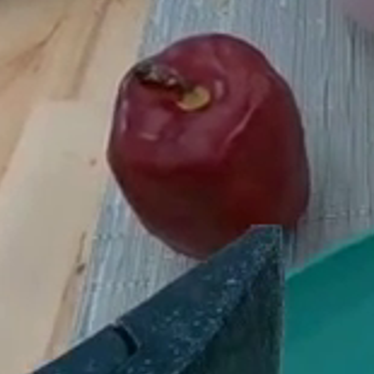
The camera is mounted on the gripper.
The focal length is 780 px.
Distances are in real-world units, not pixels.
1. What is the Euclidean distance between the spot at pixel x=215, y=300 and the spot at pixel x=324, y=177? Use a full sentence.
The segment joining the spot at pixel x=215, y=300 and the spot at pixel x=324, y=177 has a length of 23.3 cm.
2. Say which is nearer to the lens: the spot at pixel x=215, y=300 or the spot at pixel x=324, y=177. Use a full sentence.
Between the spot at pixel x=215, y=300 and the spot at pixel x=324, y=177, the one that comes first in depth is the spot at pixel x=215, y=300.
3. What's the z-distance of the spot at pixel x=158, y=0 from the camera? Use a full sentence.
The camera is separated from the spot at pixel x=158, y=0 by 40.3 cm.
